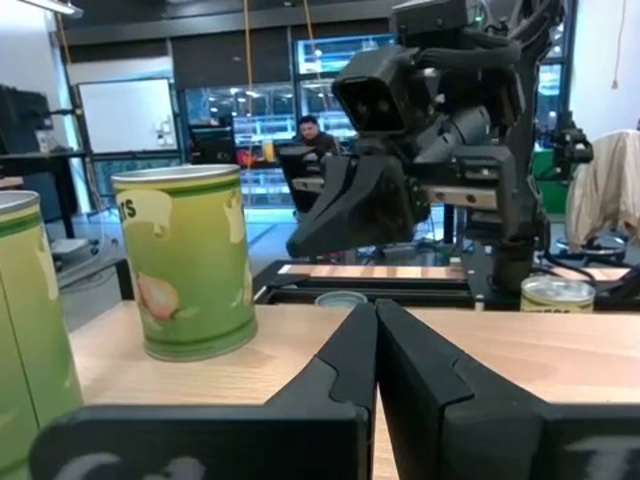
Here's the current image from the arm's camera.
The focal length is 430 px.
Query: Could you tell me how far apart the spot at (520, 260) and the spot at (186, 78) really are?
Result: ~4.507 m
Query: Is the spot at (452, 87) at a shallower depth than the spot at (136, 259)?
Result: no
Query: Say the depth of the spot at (186, 78).
Result: ~4.434 m
Query: Say the depth of the spot at (520, 260).
Result: ~0.585 m
Query: How far away does the spot at (504, 212) sit from the point where this was shot?
Result: ~0.238 m
Query: Is the distance from the camera to the spot at (260, 31) greater than the distance to the spot at (531, 42)?
Result: yes
Query: What is the direct line distance between the spot at (136, 259) and the spot at (260, 31)?
Result: ~4.636 m
Query: The spot at (452, 87) from the spot at (504, 212), distance?
Result: ~0.116 m
